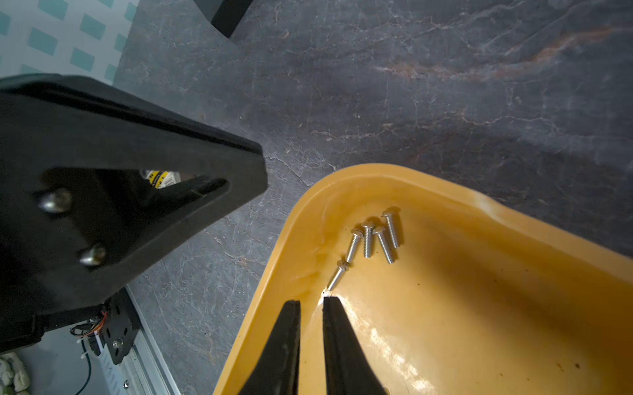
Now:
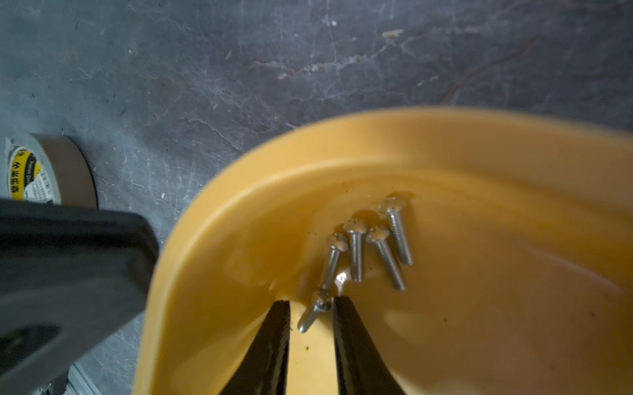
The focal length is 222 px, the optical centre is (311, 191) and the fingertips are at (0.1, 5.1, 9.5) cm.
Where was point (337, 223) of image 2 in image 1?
[358, 222]
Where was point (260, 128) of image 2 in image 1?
[313, 165]
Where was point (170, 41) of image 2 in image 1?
[267, 114]
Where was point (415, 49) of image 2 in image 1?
[398, 133]
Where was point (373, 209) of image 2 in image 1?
[378, 216]
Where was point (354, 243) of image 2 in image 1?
[366, 233]
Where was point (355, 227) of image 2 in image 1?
[367, 225]
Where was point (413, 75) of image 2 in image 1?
[397, 145]
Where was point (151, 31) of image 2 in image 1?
[256, 108]
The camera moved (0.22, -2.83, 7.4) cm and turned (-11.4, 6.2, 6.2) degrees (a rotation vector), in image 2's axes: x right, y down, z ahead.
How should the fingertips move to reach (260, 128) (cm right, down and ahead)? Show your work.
In image 1: (313, 165)
Lens distortion: small
Corrected for the turn = (313, 165) rotated by (11.4, -6.2, -6.2) degrees = (283, 120)
Parallax in x = 283 - 260 = 23 px
Pixels from centre = 283 - 311 = -28 px
Depth = (focal length · move right - pixels from centre · move ahead) / parallax = (222 · 0.22 - (-28) · 7.4) / 23 = (48.84 - (-207.2)) / 23 = 256.04 / 23 = 11.1 cm
Right of the camera ≈ -2.5 cm
Down from the camera ≈ -2.9 cm
From the fingertips = (right, down, depth) - fingertips = (-2.5, -2.9, 11.1) - (0.1, 5.1, 9.5) = (-2.6, -8.0, 1.6) cm
If I closed now, would that point be between the fingertips? no
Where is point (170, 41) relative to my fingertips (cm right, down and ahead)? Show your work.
In image 1: (267, 114)
Lens distortion: small
Corrected for the turn = (267, 114) rotated by (11.4, -6.2, -6.2) degrees = (224, 64)
Parallax in x = 224 - 170 = 54 px
Pixels from centre = 224 - 311 = -87 px
Depth = (focal length · move right - pixels from centre · move ahead) / parallax = (222 · 0.22 - (-87) · 7.4) / 54 = (48.84 - (-643.8)) / 54 = 692.64 / 54 = 12.8 cm
Right of the camera ≈ -8.2 cm
Down from the camera ≈ -8.1 cm
From the fingertips = (right, down, depth) - fingertips = (-8.2, -8.1, 12.8) - (0.1, 5.1, 9.5) = (-8.3, -13.2, 3.3) cm
If I closed now, would that point be between the fingertips? no
